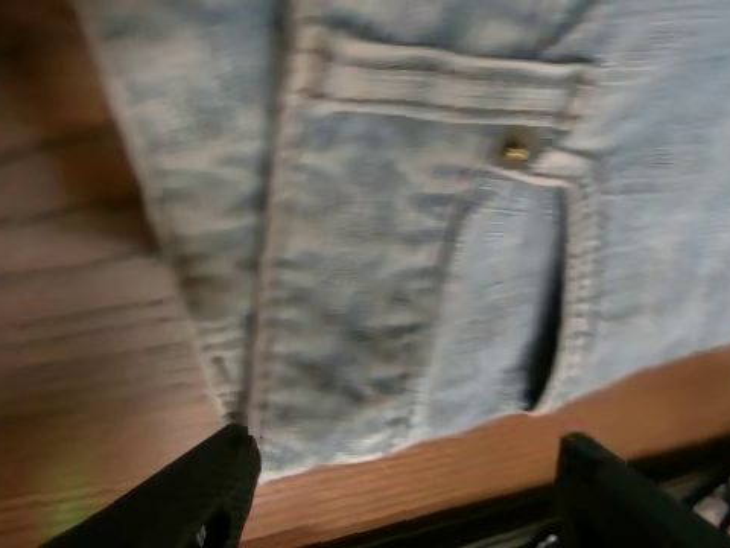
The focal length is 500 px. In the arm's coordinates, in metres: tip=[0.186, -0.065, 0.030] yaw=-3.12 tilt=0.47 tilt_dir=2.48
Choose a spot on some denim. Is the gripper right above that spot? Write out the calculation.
Denim: pixel (380, 256)
Going straight down, the gripper lands at: (340, 292)
Offset right in the image ~ 0.011 m
Offset up in the image ~ 0.009 m
Image right, in the arm's axes = (cos(yaw), sin(yaw)) = (cos(-3.12), sin(-3.12)) = (-1.000, -0.022)
Image up, in the arm's axes = (-sin(yaw), cos(yaw)) = (0.022, -1.000)
Move = offset right * image right + offset up * image up = 0.011 * (-1.000, -0.022) + 0.009 * (0.022, -1.000) = (-0.011, -0.009) m
Goal = tip + move = (0.186, -0.065) + (-0.011, -0.009) = (0.175, -0.074) m
Distance to move = sqrt((-0.011)**2 + (-0.009)**2) = 0.014 m
Lined up (within 0.02 m)? 0.014 < 0.02, so yes
